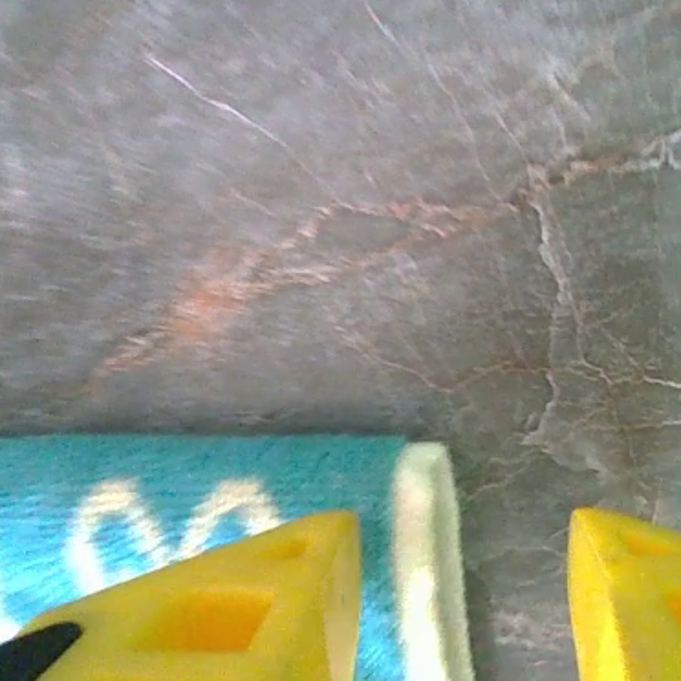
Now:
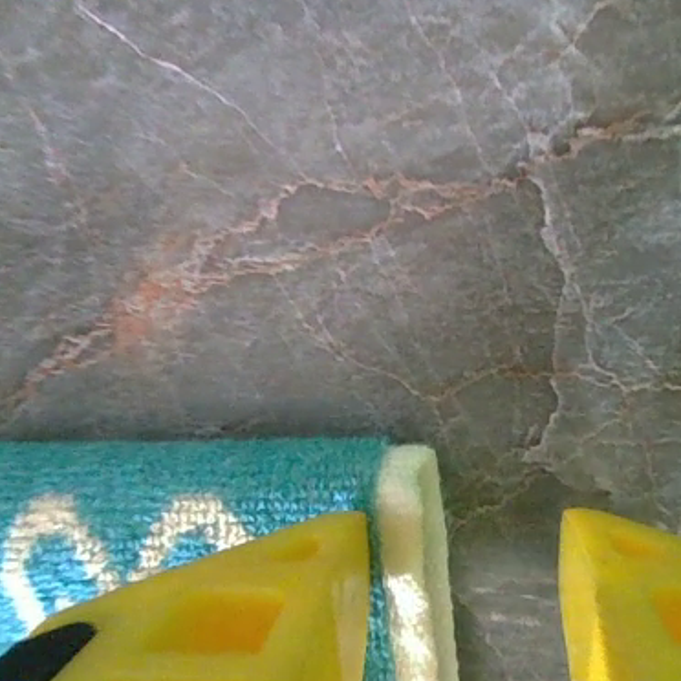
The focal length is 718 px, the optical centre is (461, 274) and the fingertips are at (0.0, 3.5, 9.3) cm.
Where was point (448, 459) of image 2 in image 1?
[459, 443]
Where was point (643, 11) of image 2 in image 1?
[624, 65]
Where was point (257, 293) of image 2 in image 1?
[295, 300]
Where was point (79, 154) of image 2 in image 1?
[143, 181]
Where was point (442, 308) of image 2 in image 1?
[455, 313]
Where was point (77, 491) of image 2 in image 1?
[137, 476]
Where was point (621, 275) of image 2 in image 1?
[606, 285]
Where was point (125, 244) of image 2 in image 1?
[181, 257]
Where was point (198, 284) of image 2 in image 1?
[245, 292]
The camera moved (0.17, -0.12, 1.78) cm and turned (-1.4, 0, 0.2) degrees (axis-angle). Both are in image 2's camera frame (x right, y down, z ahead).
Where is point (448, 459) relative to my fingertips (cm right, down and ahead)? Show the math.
Same point in image 1: (459, 443)
Lens distortion: small
With the camera's turn undone = (459, 443) rotated by (1.4, 0, -0.2) degrees = (460, 425)
Disparity in y = 425 - 459 = -34 px
Pixels from centre = 425 - 274 = 151 px
Depth = (focal length × move down - pixels from centre × move ahead) / disparity = (718 × (-0.12) - 151 × 1.78) / (-34) = (-86.16 - 268.78) / (-34) = -354.94 / (-34) = 10.4 cm
Right of the camera = (x - centre x) × depth / focal length = (448 - 461) × 10.4 / 718 = -0.2 cm
Down from the camera = (y - centre y) × depth / focal length = (459 - 274) × 10.4 / 718 = 2.7 cm
From the fingertips = (right, down, depth) - fingertips = (-0.2, 2.7, 10.4) - (0.0, 3.5, 9.3) = (-0.2, -0.8, 1.1) cm
Would the fingertips close on that exact spot? maybe
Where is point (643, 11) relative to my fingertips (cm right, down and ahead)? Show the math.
Same point in image 1: (624, 65)
Lens distortion: small
With the camera's turn undone = (624, 65) rotated by (1.4, 0, -0.2) degrees = (624, 45)
Disparity in y = 45 - 11 = 34 px
Pixels from centre = 45 - 274 = -229 px
Depth = (focal length × move down - pixels from centre × move ahead) / disparity = (718 × (-0.12) - (-229) × 1.78) / 34 = (-86.16 - (-407.62)) / 34 = 321.46 / 34 = 9.5 cm
Right of the camera = (x - centre x) × depth / focal length = (643 - 461) × 9.5 / 718 = 2.4 cm
Down from the camera = (y - centre y) × depth / focal length = (11 - 274) × 9.5 / 718 = -3.5 cm
From the fingertips = (right, down, depth) - fingertips = (2.4, -3.5, 9.5) - (0.0, 3.5, 9.3) = (2.4, -7.0, 0.2) cm
Would the fingertips close on that exact spot? no
